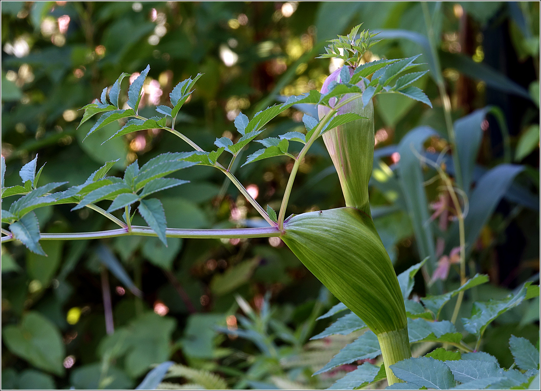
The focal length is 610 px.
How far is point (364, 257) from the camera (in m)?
0.34
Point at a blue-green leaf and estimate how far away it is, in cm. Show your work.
Location: (492, 311)
Opposite edges: (464, 327), (530, 283)
Size in pixels = sqrt((530 - 464)^2 + (327 - 283)^2) = 79 px
Actual size ≈ 5.9 cm
Depth = focal length * actual size / size in pixels = 610 * 5.9 / 79 = 45.6 cm
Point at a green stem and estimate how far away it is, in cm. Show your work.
Location: (168, 234)
Opposite edges: (1, 238), (278, 232)
Size in pixels = sqrt((278 - 1)^2 + (238 - 232)^2) = 277 px
Actual size ≈ 15.3 cm
Depth = focal length * actual size / size in pixels = 610 * 15.3 / 277 = 33.7 cm
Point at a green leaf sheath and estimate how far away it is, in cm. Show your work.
Location: (352, 150)
Opposite edges: (338, 70), (360, 209)
Size in pixels = sqrt((360 - 338)^2 + (209 - 70)^2) = 141 px
Actual size ≈ 8.4 cm
Depth = focal length * actual size / size in pixels = 610 * 8.4 / 141 = 36.3 cm
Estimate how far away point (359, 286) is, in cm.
34.7
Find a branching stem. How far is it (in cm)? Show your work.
Location: (304, 153)
Opposite edges: (278, 228), (356, 93)
Size in pixels = sqrt((356 - 278)^2 + (228 - 93)^2) = 156 px
Actual size ≈ 8.7 cm
Depth = focal length * actual size / size in pixels = 610 * 8.7 / 156 = 34.0 cm
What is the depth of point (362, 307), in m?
0.35
